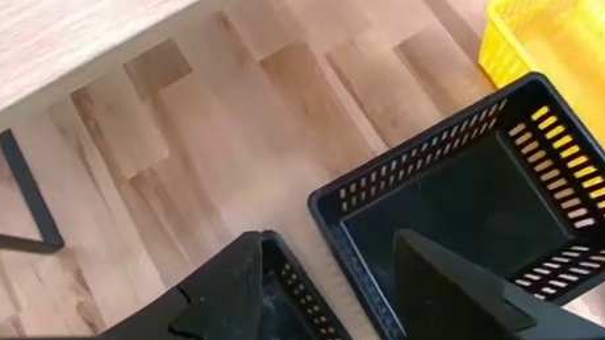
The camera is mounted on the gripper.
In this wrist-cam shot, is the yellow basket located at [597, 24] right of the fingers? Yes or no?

Yes.

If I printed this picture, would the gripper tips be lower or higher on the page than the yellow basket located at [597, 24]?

Lower.

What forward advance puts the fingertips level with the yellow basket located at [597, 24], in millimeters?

241 millimeters.

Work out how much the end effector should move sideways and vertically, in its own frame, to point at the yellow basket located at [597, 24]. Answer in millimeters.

216 millimeters to the right and 50 millimeters up.

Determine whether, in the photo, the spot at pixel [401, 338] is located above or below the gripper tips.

Below.

